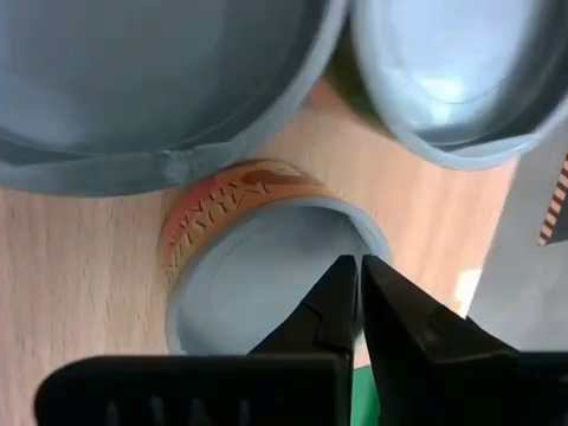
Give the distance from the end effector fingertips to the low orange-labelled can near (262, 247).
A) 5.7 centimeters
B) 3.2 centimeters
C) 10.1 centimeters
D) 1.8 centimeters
B
